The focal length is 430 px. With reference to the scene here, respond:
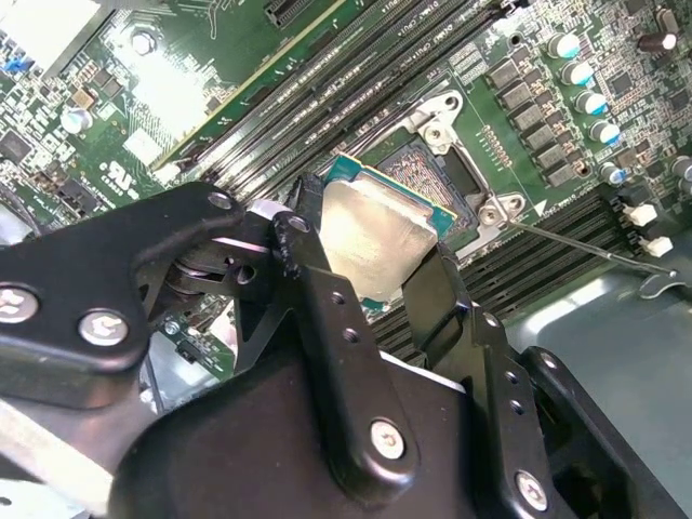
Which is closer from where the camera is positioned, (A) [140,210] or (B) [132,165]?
(A) [140,210]

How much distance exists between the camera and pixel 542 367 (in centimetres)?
11.0

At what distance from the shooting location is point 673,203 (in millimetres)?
196

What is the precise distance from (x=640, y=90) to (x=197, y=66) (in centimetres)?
17.9

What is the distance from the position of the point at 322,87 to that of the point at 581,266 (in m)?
0.15

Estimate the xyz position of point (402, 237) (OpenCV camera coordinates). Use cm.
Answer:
(2.0, -0.7, 14.5)

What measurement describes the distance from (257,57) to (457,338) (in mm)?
131

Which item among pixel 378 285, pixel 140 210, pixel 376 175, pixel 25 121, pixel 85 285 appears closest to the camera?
pixel 85 285

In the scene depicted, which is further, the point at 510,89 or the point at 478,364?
the point at 510,89

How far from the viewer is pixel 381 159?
18.7 centimetres

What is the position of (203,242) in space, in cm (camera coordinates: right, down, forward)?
(-3.1, -0.3, 9.6)

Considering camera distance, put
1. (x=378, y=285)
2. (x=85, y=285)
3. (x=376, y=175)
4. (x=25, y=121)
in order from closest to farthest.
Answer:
(x=85, y=285)
(x=376, y=175)
(x=378, y=285)
(x=25, y=121)

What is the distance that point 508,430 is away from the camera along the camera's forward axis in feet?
0.25

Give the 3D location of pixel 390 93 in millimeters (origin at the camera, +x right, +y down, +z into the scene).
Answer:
(19, -66, 172)

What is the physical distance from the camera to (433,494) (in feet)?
0.21

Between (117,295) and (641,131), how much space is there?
207 millimetres

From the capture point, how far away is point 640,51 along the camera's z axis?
0.17 meters

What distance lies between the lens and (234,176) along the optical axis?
7.46 inches

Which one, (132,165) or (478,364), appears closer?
(478,364)

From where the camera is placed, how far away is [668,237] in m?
0.20

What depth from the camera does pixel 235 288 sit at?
0.10 m

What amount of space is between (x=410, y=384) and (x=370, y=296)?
3.10 inches

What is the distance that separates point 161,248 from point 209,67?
0.12 meters
